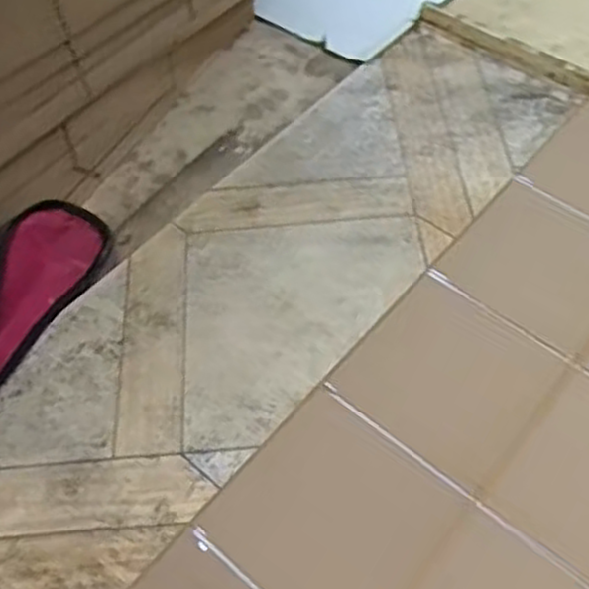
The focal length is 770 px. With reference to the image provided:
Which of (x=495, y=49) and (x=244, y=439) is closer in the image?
(x=244, y=439)

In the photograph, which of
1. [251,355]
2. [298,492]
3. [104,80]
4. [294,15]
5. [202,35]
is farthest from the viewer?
[294,15]

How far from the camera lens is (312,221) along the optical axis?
1.780ft

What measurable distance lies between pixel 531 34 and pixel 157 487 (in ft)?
1.546

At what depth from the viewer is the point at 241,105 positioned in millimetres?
625

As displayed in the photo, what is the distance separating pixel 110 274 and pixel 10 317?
0.071 metres

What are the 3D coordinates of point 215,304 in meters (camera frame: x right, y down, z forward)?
(-0.051, 0.006, 0.503)

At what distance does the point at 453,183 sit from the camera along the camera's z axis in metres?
0.558

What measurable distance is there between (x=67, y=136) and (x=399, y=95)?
0.261 metres

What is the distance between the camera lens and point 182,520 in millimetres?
425

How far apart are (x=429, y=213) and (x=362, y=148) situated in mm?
78

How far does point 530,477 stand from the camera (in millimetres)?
430

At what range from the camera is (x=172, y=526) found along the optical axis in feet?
1.388

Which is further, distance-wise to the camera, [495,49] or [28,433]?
[495,49]

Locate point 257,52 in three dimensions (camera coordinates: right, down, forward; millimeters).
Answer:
(-33, -213, 664)

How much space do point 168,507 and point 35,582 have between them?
74 millimetres

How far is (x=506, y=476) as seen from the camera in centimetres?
43.1

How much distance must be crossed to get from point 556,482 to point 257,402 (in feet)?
0.562

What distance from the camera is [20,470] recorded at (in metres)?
0.443

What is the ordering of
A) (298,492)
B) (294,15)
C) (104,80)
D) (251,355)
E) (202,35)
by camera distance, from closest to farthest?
(298,492) → (251,355) → (104,80) → (202,35) → (294,15)

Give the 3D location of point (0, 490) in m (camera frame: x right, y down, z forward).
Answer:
(-0.161, 0.107, 0.436)

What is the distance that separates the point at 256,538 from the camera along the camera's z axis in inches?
16.48

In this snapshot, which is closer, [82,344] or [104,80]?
[82,344]
